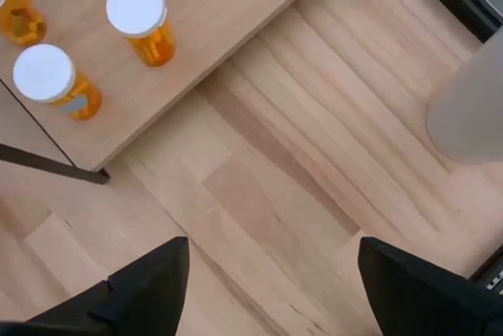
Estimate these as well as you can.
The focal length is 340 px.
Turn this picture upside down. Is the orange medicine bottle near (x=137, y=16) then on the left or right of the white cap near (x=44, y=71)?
left
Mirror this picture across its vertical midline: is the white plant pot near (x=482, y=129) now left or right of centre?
left
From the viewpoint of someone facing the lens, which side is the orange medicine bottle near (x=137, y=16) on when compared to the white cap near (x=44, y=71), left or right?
left
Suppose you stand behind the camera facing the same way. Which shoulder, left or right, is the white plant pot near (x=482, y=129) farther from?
left
